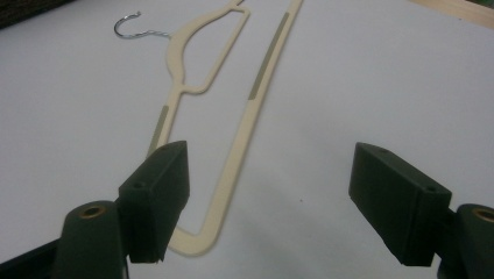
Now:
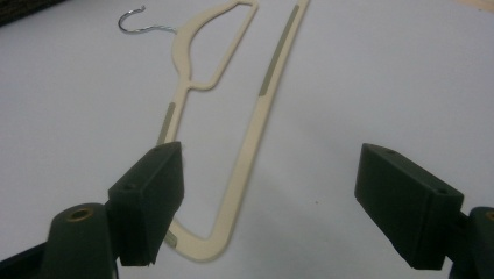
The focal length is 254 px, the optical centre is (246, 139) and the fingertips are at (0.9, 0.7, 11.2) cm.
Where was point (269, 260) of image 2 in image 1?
[256, 255]
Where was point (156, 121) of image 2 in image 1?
[150, 124]
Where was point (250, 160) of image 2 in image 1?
[239, 160]
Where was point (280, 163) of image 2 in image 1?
[269, 163]
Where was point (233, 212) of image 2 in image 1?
[222, 209]
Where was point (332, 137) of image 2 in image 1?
[323, 138]
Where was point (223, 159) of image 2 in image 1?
[213, 160]
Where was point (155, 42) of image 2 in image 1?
[150, 47]
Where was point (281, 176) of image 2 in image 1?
[270, 175]
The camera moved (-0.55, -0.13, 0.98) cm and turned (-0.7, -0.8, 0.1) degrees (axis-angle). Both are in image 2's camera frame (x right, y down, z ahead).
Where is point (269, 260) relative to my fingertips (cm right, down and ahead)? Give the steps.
Match in image 1: (256, 255)
Lens distortion: small
Without the rotation = (256, 255) rotated by (0.7, 0.8, -0.1) degrees = (260, 251)
Disparity in x = 260 - 269 = -9 px, too small to triangulate
Depth ≈ 15.4 cm
Right of the camera = (x - centre x) · depth / focal length = (269 - 246) · 15.4 / 254 = 1.4 cm
Down from the camera = (y - centre y) · depth / focal length = (260 - 139) · 15.4 / 254 = 7.3 cm
From the fingertips = (right, down, depth) - fingertips = (1.4, 7.3, 15.4) - (0.9, 0.7, 11.2) = (0.5, 6.6, 4.2) cm
If I closed now, would that point be between the fingertips? no
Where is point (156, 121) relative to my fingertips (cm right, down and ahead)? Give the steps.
Match in image 1: (150, 124)
Lens distortion: small
Without the rotation = (150, 124) rotated by (0.7, 0.8, -0.1) degrees = (154, 121)
Disparity in x = 154 - 156 = -2 px, too small to triangulate
Depth ≈ 21.6 cm
Right of the camera = (x - centre x) · depth / focal length = (156 - 246) · 21.6 / 254 = -7.7 cm
Down from the camera = (y - centre y) · depth / focal length = (121 - 139) · 21.6 / 254 = -1.5 cm
From the fingertips = (right, down, depth) - fingertips = (-7.7, -1.5, 21.6) - (0.9, 0.7, 11.2) = (-8.6, -2.2, 10.4) cm
If I closed now, would that point be between the fingertips? no
